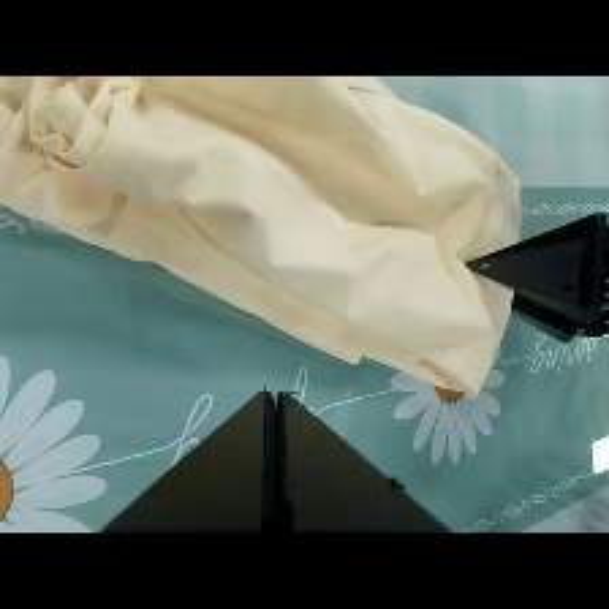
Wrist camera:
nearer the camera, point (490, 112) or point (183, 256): Point (183, 256)
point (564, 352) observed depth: 531 mm
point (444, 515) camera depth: 442 mm
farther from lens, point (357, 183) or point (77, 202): Point (357, 183)
